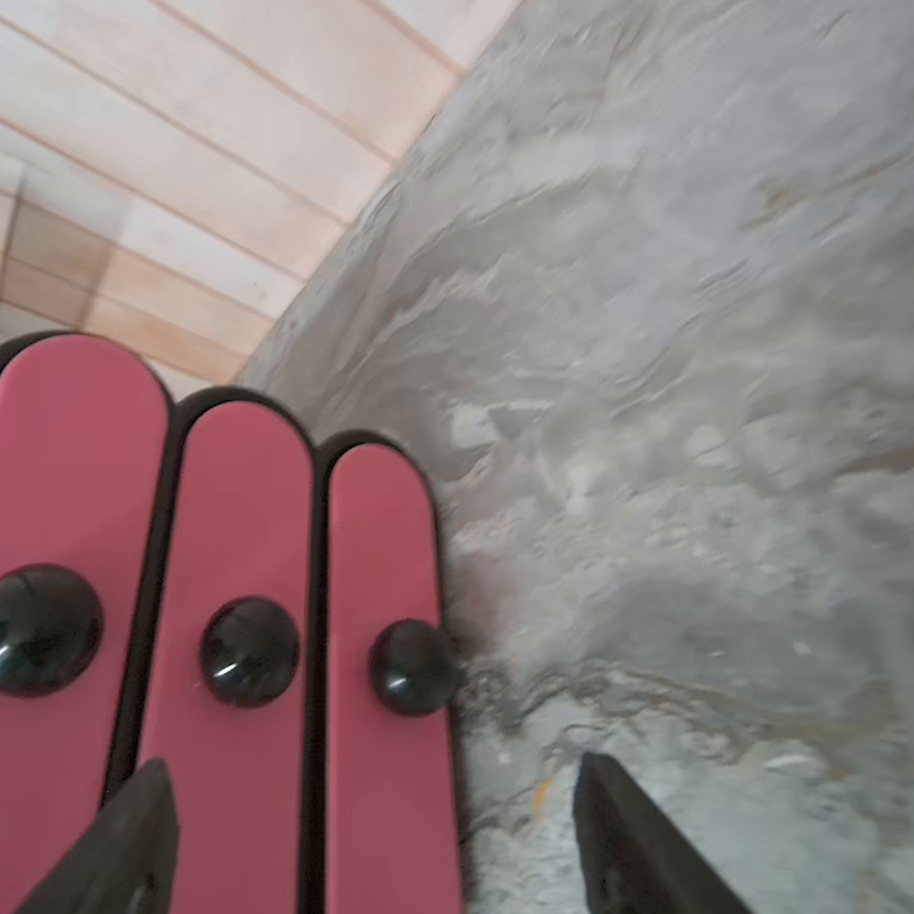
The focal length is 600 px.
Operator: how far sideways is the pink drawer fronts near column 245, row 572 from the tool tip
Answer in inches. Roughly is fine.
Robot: To be in line with the pink drawer fronts near column 245, row 572, the fingertips should slide 2 in to the left.
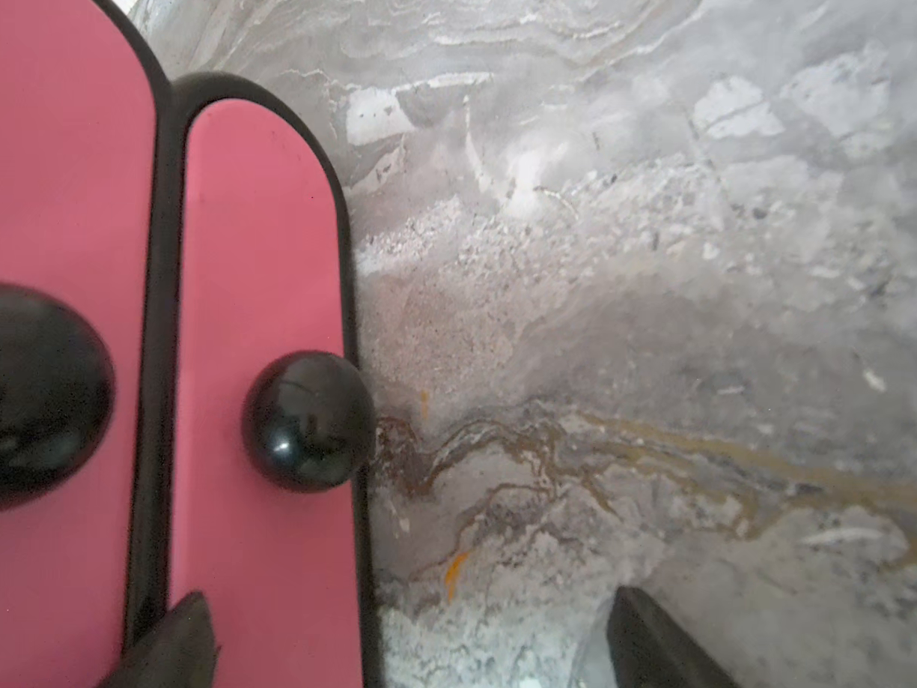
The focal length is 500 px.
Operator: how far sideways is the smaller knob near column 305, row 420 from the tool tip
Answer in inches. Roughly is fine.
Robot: To be in line with the smaller knob near column 305, row 420, the fingertips should slide 1 in to the left.
